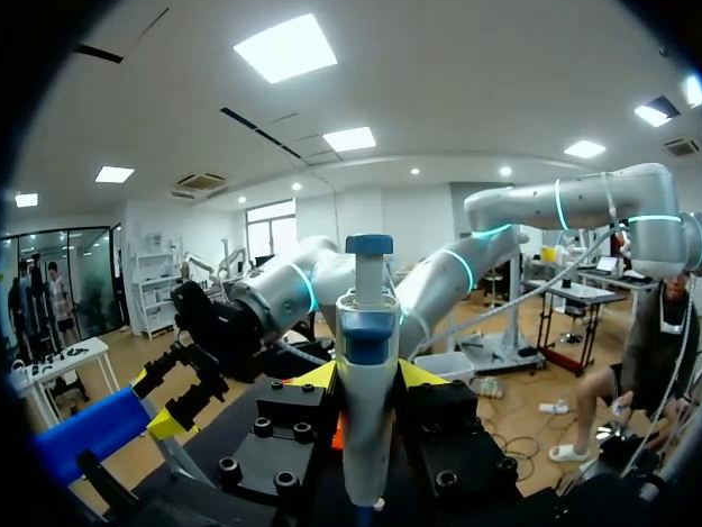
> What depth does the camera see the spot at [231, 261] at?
3.12 m
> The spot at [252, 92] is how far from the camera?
1.56 m
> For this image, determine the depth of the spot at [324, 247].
0.38 m
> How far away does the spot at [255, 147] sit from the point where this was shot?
2.72 m
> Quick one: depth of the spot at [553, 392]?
1.15 m
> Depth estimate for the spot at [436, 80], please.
1.56 m
